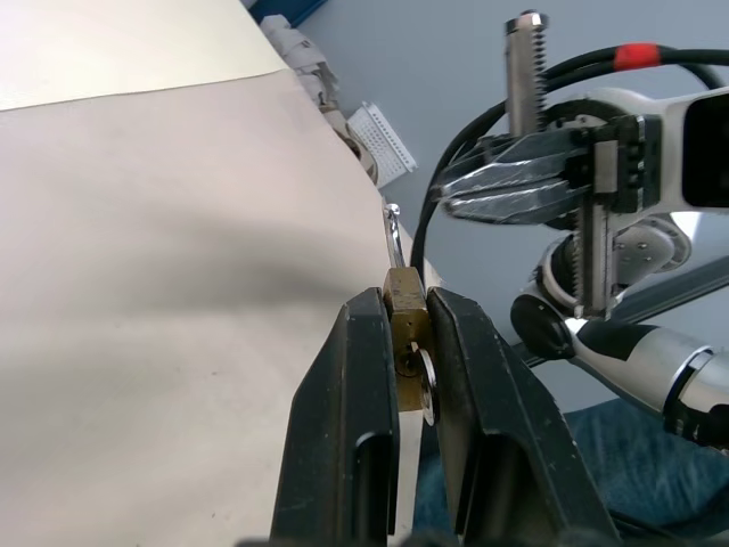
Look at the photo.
is point (518, 29) closer than 0.087 m to the camera
Answer in JSON.
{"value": false}
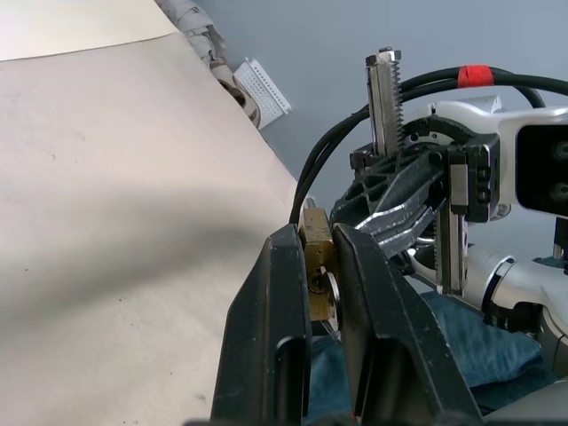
is point (319, 226) closer than 0.21 m to the camera
Answer in JSON.
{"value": true}
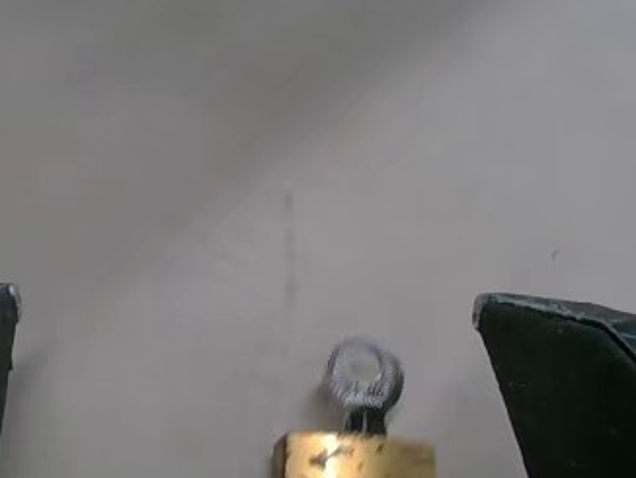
is point (45, 223) closer than 0.19 m to the camera
Answer in JSON.
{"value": true}
